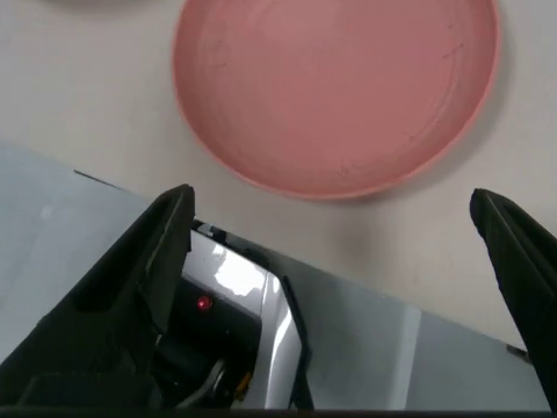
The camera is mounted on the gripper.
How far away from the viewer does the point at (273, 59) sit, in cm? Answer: 23.9
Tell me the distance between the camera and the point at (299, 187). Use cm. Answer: 21.1
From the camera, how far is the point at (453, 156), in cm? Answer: 20.9
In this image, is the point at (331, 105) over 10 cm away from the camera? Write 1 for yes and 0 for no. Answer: 1
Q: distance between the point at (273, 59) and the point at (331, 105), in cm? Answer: 4.8
